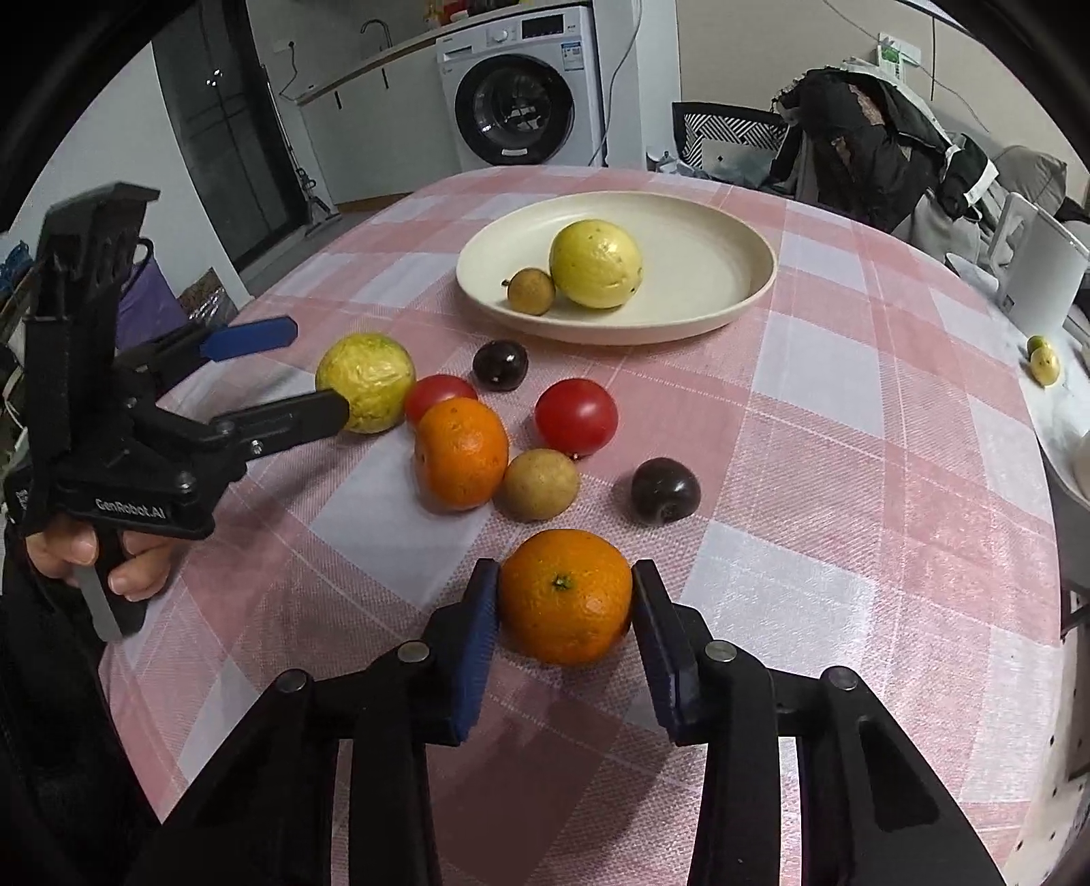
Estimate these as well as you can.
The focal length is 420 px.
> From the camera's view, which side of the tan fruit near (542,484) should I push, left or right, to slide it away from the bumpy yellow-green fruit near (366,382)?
left
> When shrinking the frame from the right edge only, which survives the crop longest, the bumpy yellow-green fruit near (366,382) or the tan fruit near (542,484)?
the bumpy yellow-green fruit
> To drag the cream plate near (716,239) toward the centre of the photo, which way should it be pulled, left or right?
left
